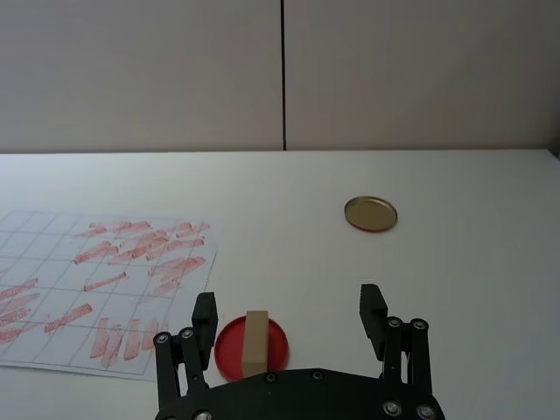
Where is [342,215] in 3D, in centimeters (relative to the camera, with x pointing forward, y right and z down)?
(44.2, 8.2, 0.7)

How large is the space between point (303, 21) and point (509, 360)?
1.431ft

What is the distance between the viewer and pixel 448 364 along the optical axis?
294 millimetres

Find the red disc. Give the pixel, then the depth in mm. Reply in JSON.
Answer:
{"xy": [229, 349], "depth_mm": 303}

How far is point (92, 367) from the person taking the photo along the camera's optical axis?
0.294 meters

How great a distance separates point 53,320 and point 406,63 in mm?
521

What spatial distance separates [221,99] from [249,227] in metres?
0.211

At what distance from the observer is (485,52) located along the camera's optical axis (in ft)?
1.509

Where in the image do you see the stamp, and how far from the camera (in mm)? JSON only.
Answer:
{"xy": [255, 342], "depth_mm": 268}

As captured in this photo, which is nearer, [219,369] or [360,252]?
[219,369]

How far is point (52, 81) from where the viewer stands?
1.651ft

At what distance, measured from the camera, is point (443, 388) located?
0.278 meters

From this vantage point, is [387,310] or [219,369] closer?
[387,310]

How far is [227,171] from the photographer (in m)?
0.518

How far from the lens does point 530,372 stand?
0.942 ft

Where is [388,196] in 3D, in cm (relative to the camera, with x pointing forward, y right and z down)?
(46.9, 15.1, -1.9)

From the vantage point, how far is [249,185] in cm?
49.1

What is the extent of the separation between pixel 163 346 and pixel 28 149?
59.4cm

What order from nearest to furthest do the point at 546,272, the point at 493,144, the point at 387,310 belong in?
the point at 387,310 → the point at 546,272 → the point at 493,144
